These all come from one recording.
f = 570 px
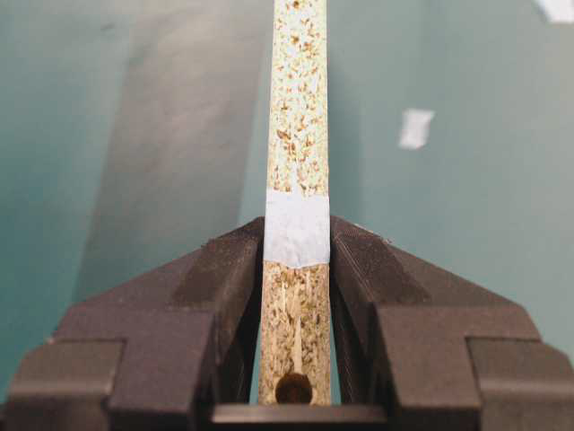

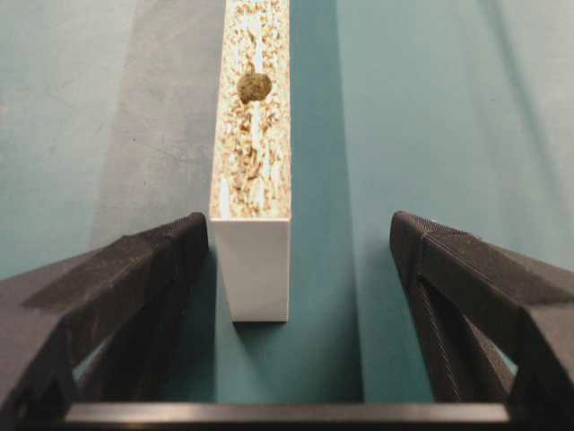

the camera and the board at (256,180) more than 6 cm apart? Yes.
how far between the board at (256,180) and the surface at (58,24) 14.6 cm.
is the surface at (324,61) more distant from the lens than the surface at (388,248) Yes.
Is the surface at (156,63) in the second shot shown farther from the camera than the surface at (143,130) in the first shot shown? No.
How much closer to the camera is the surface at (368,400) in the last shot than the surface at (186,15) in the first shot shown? 13.0 cm.
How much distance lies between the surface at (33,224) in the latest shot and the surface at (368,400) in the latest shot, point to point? 11.3 cm.
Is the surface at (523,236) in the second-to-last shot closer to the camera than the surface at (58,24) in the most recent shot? No.
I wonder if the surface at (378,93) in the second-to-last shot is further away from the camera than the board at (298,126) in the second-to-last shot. Yes.
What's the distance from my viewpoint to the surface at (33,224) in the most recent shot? 17.7 cm.
